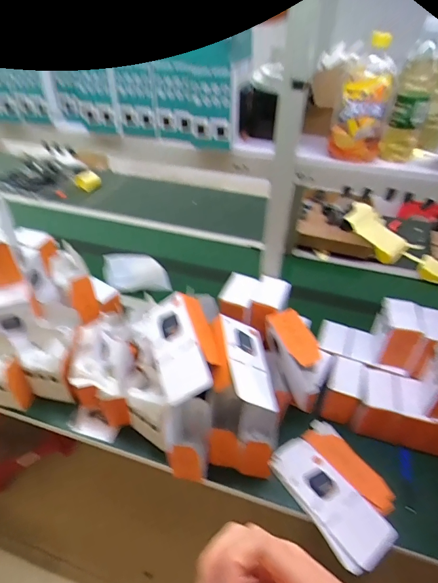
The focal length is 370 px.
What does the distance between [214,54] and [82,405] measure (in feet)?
2.487

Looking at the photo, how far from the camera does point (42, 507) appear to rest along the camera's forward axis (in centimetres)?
135.2

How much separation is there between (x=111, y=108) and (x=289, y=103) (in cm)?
37.0

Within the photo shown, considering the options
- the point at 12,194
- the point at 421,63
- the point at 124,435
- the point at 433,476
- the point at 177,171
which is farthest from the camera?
the point at 177,171

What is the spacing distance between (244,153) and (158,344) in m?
0.420

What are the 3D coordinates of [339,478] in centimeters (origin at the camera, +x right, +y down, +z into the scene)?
(23.6, 36.5, 71.8)

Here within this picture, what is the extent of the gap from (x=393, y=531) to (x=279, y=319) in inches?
16.79

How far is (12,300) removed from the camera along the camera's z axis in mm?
785

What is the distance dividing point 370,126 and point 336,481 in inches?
26.36

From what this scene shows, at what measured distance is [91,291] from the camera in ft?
2.688

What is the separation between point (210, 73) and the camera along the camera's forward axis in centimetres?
65.3

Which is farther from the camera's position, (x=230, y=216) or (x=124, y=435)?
(x=230, y=216)

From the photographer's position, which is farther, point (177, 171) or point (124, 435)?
point (177, 171)

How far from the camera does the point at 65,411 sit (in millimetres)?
834

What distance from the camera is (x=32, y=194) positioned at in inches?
62.75

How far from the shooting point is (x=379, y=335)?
82.7 centimetres

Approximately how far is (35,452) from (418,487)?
1.273 m

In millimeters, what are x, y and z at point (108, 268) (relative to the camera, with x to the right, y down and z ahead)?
(-347, -71, 1157)

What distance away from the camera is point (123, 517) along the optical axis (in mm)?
1348

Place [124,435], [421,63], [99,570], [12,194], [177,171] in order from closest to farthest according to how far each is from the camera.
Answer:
[421,63], [124,435], [99,570], [12,194], [177,171]

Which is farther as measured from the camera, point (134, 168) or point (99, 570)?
point (134, 168)

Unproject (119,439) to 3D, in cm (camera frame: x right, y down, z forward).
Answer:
(-22.1, 33.0, 81.8)

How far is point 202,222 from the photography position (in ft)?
4.866
